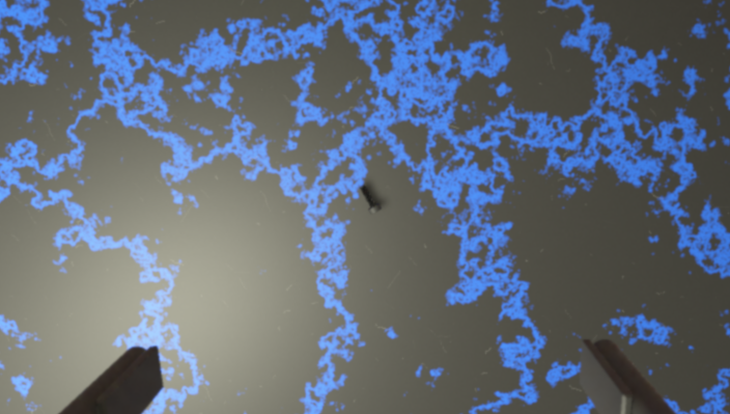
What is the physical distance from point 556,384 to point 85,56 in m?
0.424

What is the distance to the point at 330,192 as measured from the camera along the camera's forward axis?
364 millimetres

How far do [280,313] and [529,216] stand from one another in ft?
0.660

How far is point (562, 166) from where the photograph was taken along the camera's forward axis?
0.355m

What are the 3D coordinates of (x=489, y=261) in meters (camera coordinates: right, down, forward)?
(0.094, 0.041, 0.369)

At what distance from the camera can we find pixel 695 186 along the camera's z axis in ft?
1.161

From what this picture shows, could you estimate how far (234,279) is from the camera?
37.8 cm

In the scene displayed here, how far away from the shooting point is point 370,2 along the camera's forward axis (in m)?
0.340

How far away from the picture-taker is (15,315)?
388 mm

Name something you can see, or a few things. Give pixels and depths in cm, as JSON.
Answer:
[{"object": "bolt", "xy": [370, 200], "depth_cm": 35.7}]

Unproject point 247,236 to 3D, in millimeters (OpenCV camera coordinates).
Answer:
(-87, 21, 371)

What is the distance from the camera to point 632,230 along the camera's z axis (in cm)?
36.1

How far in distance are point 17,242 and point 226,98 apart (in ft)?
0.628

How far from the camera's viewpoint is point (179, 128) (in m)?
0.359
